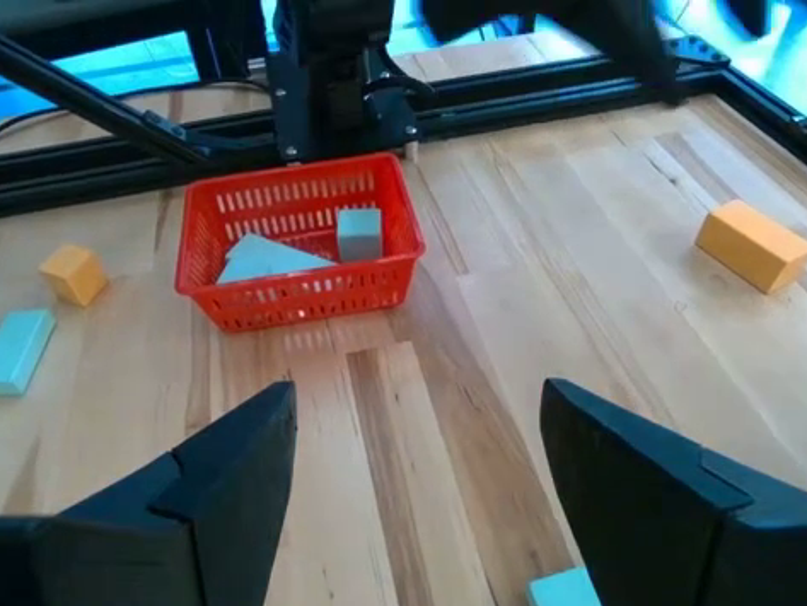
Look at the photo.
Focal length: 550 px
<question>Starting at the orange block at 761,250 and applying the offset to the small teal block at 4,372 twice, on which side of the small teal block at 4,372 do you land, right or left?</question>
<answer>left</answer>
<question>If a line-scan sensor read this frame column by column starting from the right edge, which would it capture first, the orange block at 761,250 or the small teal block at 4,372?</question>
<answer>the orange block</answer>
